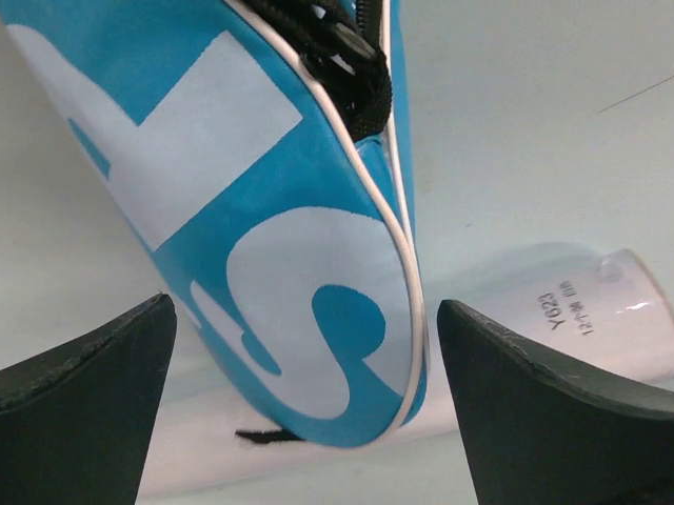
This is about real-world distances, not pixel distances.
Q: Kindly provide the distance between the spot at pixel column 538, row 156 and the spot at pixel column 35, row 375.
A: 250 mm
Q: What's the camera's distance to the spot at pixel column 585, row 85?
A: 238 mm
Q: How big is the depth gap between the spot at pixel column 621, row 47 and the spot at pixel column 173, row 322?
A: 83 mm
Q: If I drew a straight line from the spot at pixel column 173, row 322 to the spot at pixel column 585, row 36, how long would it be?
A: 236 mm
Q: So how far away from us is the spot at pixel column 585, row 36 in this picture?
A: 231 mm
